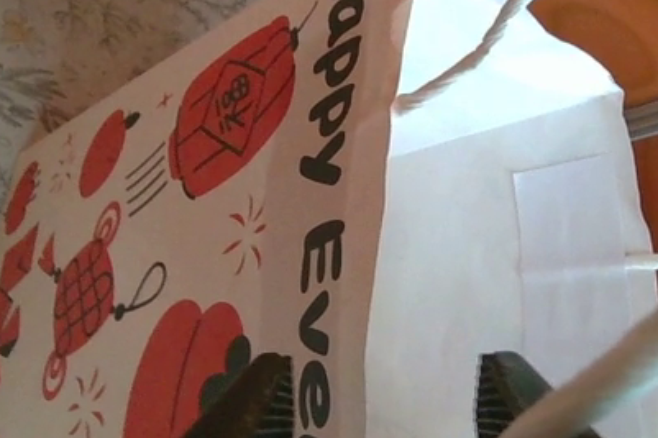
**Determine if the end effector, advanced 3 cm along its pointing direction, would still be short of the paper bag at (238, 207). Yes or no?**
Yes

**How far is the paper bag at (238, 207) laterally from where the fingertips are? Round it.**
Probably 4 cm to the left.

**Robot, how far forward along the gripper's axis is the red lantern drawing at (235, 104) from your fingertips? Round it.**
The red lantern drawing at (235, 104): 10 cm.

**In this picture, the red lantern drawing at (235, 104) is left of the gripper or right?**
Should be left.

